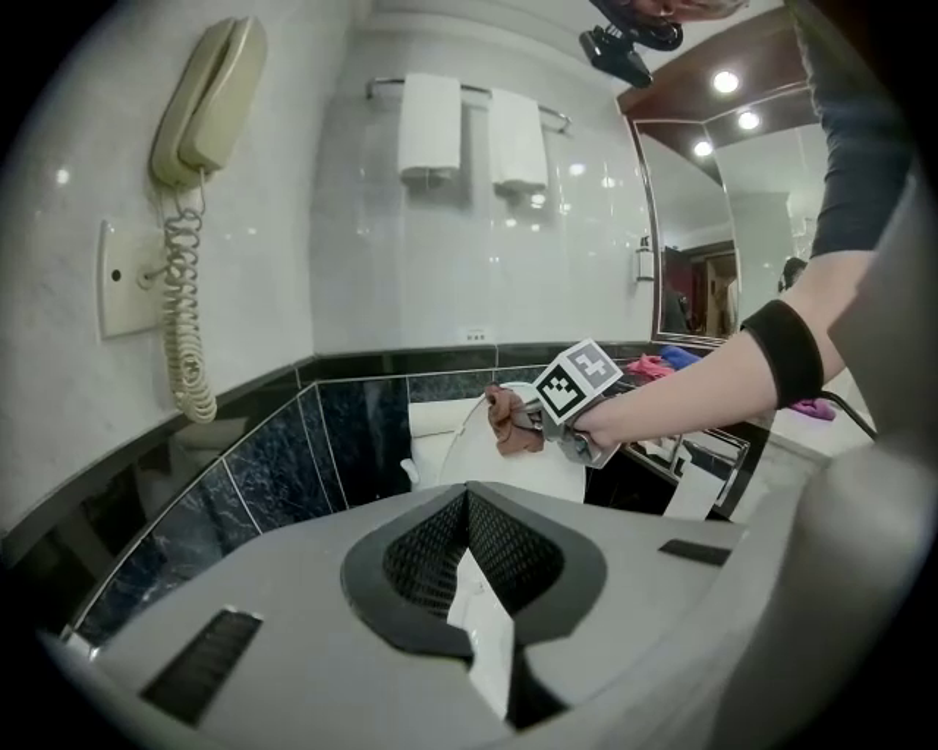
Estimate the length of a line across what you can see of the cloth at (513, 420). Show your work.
Actual size: about 12.1 cm
Opposite edges: (503, 389), (523, 452)
Size in pixels = sqrt((523 - 503)^2 + (452 - 389)^2) = 66 px
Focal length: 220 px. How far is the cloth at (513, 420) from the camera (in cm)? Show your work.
Distance from the camera = focal length * actual size / size in pixels = 220 * 12.1 / 66 = 40.3 cm
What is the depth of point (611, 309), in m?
0.66
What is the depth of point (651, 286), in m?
0.69
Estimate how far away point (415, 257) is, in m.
0.48
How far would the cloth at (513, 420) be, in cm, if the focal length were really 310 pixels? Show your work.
Distance from the camera = focal length * actual size / size in pixels = 310 * 12.1 / 66 = 56.8 cm
